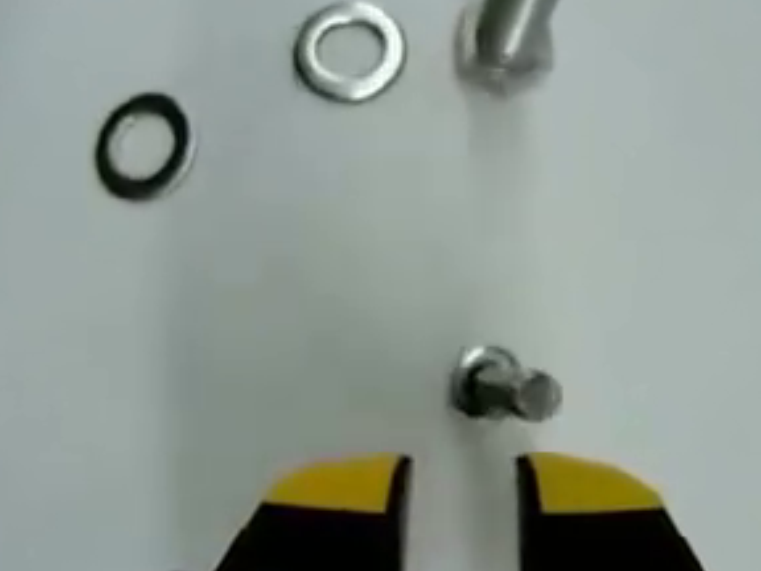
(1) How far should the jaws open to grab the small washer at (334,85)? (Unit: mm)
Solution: roughly 36 mm
